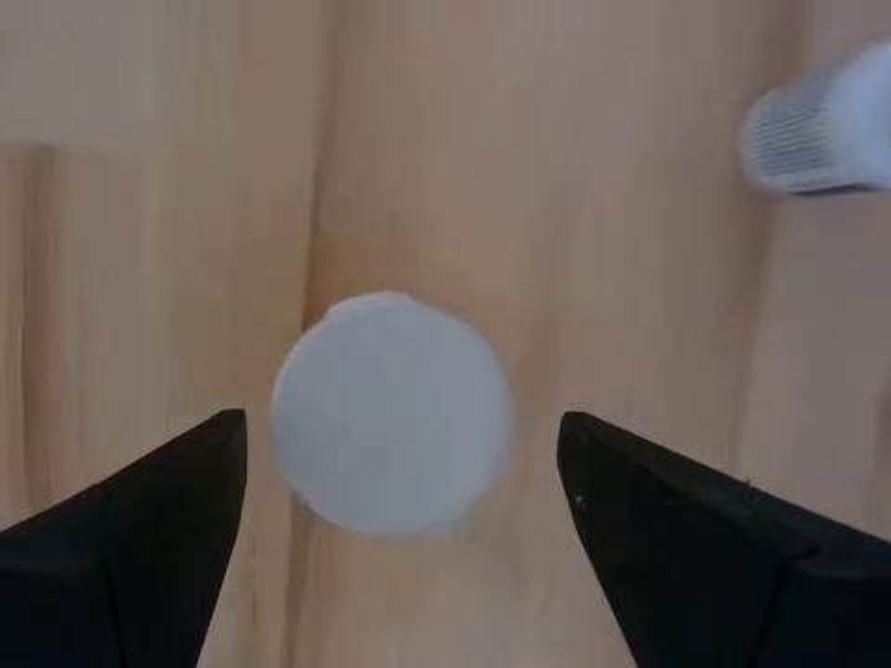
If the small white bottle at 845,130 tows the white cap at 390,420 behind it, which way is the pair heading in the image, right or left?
Right.

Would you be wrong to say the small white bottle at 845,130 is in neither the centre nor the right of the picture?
Yes.

